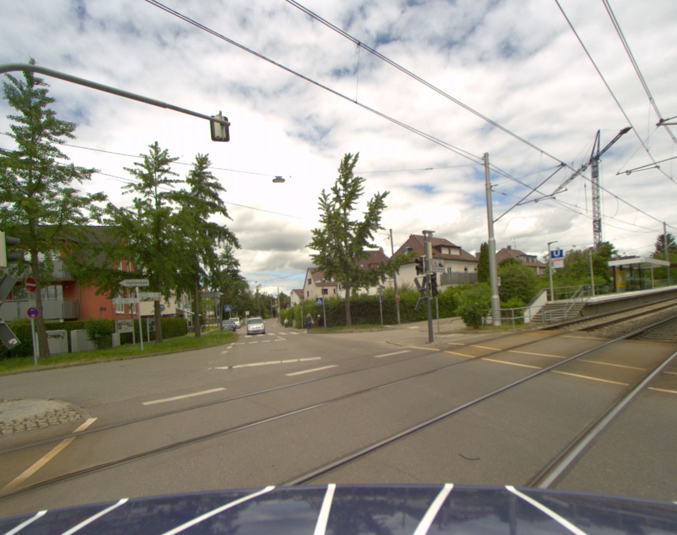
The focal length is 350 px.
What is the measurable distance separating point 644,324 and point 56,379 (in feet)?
78.4

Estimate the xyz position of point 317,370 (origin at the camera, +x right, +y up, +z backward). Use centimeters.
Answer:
(-57, -276, -904)

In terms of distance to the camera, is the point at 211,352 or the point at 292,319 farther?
the point at 292,319

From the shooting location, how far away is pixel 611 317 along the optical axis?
2080cm

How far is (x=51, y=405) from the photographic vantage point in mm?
6928

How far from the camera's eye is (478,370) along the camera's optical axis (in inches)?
309

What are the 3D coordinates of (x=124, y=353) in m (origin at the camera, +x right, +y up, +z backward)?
(-9.65, -3.85, -15.12)

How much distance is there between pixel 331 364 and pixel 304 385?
2770mm

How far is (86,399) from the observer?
23.8 ft

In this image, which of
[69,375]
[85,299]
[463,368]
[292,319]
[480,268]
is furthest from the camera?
[292,319]

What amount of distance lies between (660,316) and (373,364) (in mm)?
19589

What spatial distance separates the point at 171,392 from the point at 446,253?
145 ft

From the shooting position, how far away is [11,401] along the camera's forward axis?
750cm

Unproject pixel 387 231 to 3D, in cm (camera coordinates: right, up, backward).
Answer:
(359, 260, -2616)

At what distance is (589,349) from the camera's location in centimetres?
980

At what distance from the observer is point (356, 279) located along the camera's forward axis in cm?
2839

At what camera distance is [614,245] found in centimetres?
3348

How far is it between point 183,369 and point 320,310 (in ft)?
76.5

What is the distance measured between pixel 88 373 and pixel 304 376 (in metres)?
8.65

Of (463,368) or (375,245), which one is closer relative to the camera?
(463,368)

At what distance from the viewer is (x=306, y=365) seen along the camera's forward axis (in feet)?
31.8

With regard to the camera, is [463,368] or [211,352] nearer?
[463,368]

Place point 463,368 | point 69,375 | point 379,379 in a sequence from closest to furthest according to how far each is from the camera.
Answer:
point 379,379 < point 463,368 < point 69,375
